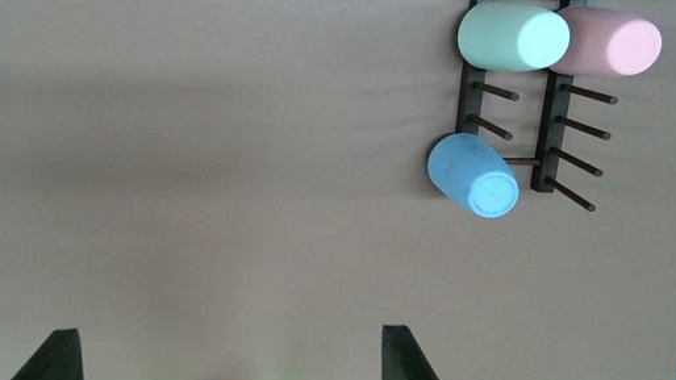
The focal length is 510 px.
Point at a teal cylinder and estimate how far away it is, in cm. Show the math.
Pixel: (504, 36)
Edges: (513, 3), (513, 70)
Size in the image = 70 - 3 = 67 px
Physical size: about 6.8 cm
Distance = focal length * physical size / size in the image = 510 * 6.8 / 67 = 51.8 cm
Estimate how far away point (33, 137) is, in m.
0.627
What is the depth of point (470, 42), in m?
0.565
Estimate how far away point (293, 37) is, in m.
0.595
